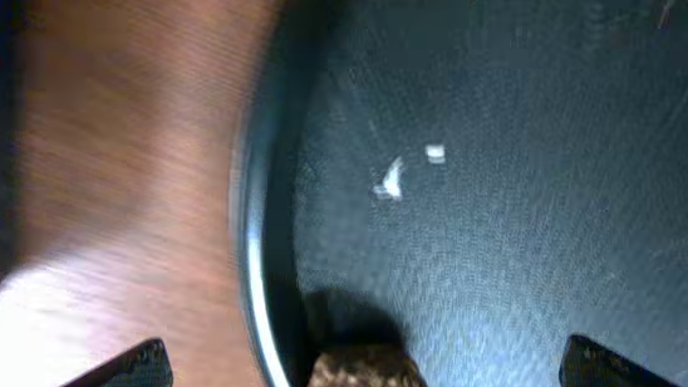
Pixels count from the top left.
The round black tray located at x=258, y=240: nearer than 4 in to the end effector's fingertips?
yes

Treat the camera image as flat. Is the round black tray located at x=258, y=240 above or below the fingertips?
above

